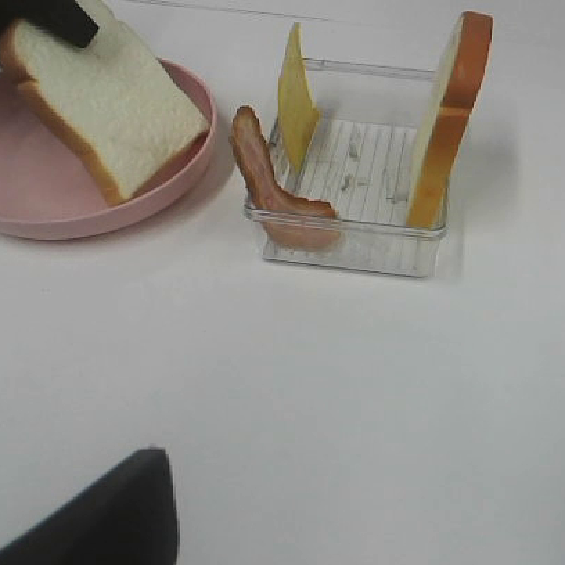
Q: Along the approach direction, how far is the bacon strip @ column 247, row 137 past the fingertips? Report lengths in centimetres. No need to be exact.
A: 35
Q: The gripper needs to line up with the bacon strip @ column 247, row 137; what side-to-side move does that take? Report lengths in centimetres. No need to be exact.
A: left: 8
